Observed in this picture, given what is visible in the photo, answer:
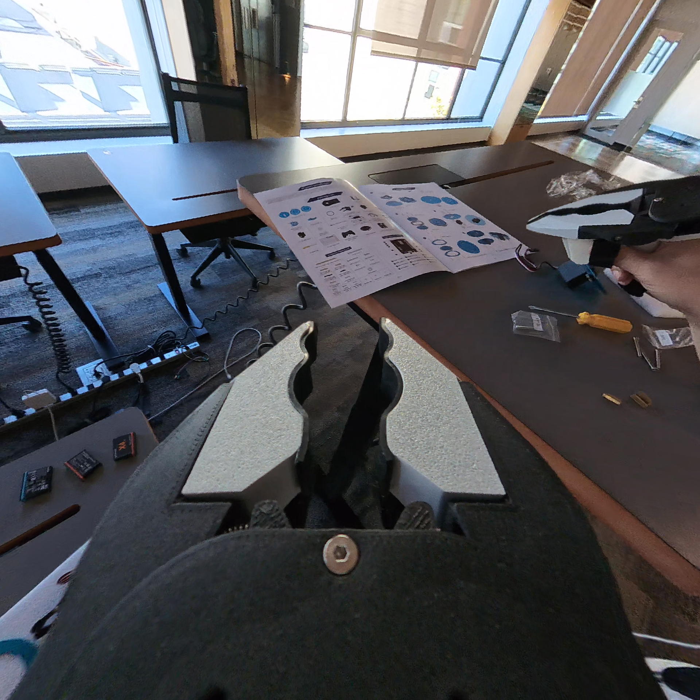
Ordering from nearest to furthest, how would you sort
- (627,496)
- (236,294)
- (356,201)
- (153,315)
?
(627,496) → (356,201) → (153,315) → (236,294)

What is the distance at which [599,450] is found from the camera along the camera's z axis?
27.8cm

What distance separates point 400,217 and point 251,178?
0.909 feet

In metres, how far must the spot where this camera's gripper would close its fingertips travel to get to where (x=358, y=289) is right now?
0.23

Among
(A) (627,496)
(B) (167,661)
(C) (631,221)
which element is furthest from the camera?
(C) (631,221)

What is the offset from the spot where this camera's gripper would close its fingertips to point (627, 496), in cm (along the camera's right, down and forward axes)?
(24.0, 14.1, 10.0)

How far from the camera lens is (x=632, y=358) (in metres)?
0.38

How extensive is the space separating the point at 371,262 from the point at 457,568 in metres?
0.39

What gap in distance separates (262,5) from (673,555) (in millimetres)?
3427

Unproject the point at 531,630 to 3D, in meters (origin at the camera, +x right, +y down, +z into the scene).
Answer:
(0.026, 0.040, 0.042)

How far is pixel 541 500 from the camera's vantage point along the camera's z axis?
0.202ft

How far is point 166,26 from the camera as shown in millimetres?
2100

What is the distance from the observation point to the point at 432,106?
473.9cm

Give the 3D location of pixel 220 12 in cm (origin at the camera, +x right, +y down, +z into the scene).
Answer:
(-87.7, -229.3, 199.4)

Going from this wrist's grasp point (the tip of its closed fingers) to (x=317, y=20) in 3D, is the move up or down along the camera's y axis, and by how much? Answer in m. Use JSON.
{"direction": "up", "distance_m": 3.328}

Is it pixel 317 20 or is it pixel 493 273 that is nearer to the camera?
pixel 493 273

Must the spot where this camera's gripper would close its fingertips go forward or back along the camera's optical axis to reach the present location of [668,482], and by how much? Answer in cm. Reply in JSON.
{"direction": "forward", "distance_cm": 11.5}

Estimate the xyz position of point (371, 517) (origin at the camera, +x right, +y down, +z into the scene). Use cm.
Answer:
(9.4, 72.2, 126.9)

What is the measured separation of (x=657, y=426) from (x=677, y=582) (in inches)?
5.59

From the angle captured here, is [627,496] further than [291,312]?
No

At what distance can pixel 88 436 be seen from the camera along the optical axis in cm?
64.5

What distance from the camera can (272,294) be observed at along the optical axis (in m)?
2.07

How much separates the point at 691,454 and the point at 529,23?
7.41 meters

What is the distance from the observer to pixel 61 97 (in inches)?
88.11

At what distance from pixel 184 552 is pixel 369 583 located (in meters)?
0.03

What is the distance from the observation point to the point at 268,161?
1.63m

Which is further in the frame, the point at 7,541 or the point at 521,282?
the point at 7,541
